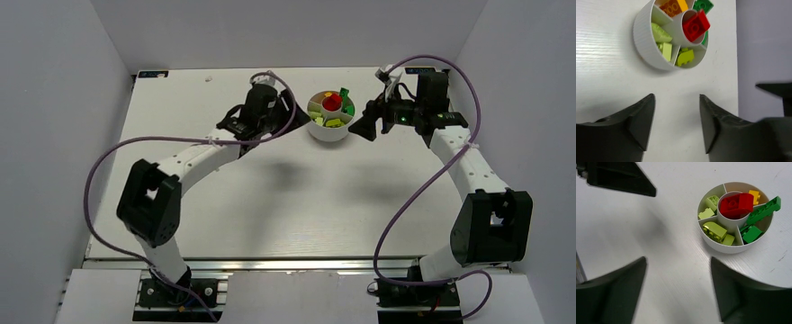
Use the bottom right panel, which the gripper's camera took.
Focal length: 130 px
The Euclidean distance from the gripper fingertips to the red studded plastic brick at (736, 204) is 15.8 centimeters.
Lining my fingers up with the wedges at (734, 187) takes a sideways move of 11.9 centimeters right.
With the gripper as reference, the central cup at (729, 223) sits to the right.
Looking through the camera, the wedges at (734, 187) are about 29.5 centimeters away.
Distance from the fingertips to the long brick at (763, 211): 19.4 centimeters.
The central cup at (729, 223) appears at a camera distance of 25.1 centimeters.
